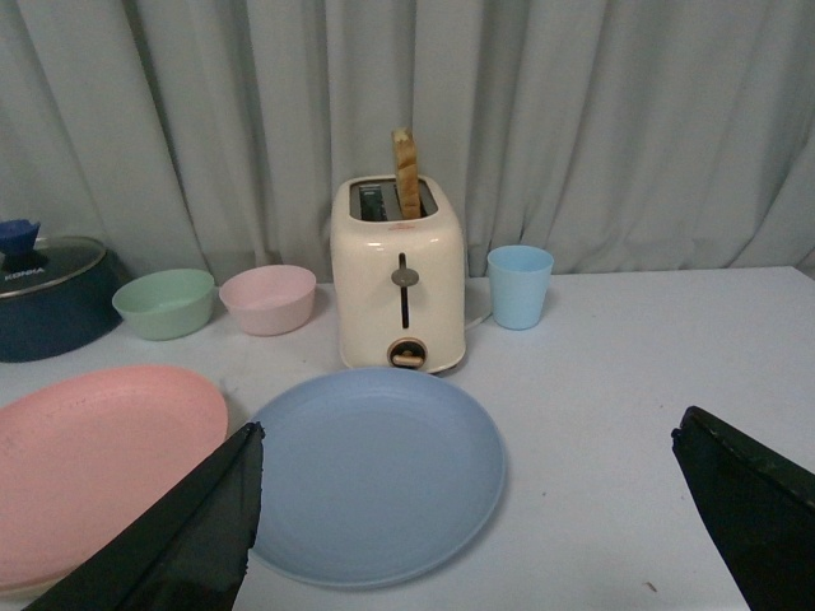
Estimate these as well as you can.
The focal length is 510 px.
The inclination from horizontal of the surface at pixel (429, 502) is 1°.
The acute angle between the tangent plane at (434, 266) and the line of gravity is 7°.
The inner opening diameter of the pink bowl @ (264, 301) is 11 centimetres.
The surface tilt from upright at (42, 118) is 2°.
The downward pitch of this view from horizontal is 30°.
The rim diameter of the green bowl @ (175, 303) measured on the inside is 11 centimetres.
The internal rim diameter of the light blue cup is 7 centimetres.
